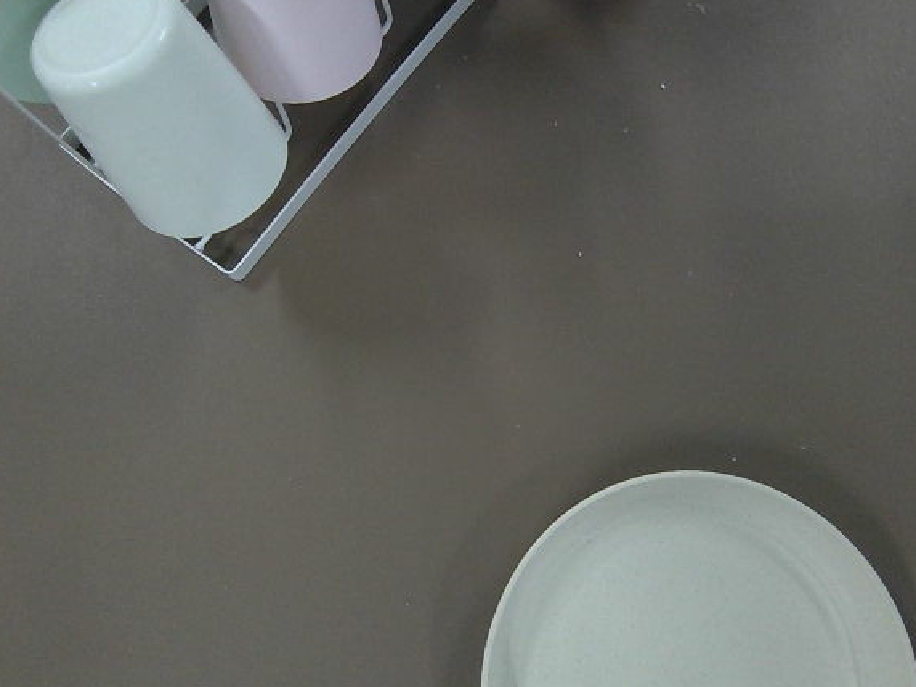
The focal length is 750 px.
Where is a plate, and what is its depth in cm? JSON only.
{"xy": [703, 609], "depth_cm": 36.7}
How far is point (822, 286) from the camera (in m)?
0.40
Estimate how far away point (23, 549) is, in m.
0.39
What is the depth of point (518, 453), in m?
0.39
